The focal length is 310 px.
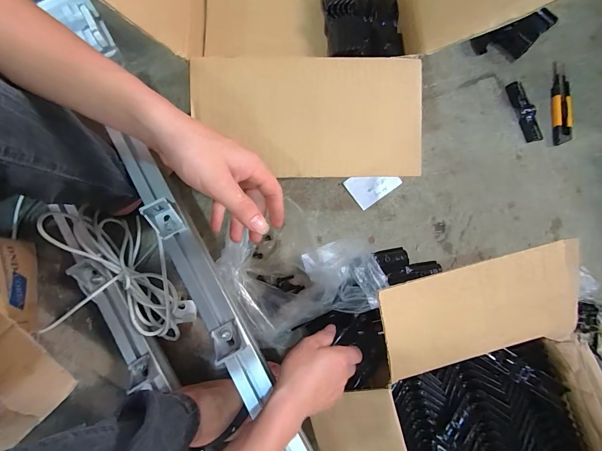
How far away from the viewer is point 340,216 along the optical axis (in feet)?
1.962

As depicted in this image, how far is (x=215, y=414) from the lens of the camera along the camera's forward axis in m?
0.426

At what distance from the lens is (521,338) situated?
41.7cm

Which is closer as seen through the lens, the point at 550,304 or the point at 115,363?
the point at 550,304

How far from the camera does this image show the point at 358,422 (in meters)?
0.421

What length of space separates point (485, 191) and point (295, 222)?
379mm

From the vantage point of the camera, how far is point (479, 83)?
652mm

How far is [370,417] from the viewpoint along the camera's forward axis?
1.356 feet

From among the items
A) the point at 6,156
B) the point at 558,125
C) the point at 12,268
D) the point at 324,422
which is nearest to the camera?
the point at 6,156

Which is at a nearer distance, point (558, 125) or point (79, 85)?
point (79, 85)

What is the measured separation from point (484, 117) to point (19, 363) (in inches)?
35.01

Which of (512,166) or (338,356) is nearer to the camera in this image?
(338,356)

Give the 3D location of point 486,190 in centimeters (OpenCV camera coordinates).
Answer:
(36.3, -6.9, 61.1)

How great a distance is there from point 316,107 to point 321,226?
0.277 meters

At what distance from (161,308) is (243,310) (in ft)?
0.434

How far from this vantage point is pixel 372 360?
0.502 m

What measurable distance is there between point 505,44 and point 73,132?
0.789 meters

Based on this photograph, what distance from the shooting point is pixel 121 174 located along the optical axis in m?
0.438

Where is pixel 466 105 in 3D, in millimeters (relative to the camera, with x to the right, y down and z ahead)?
(341, -246, 642)

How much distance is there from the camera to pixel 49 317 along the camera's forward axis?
0.545 metres

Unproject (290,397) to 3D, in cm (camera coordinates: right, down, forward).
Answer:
(-1.2, 18.8, 34.2)

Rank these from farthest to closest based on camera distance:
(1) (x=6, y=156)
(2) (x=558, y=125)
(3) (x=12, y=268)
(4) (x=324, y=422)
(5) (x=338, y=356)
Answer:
(2) (x=558, y=125) → (3) (x=12, y=268) → (4) (x=324, y=422) → (5) (x=338, y=356) → (1) (x=6, y=156)

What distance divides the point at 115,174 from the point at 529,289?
56.6 cm
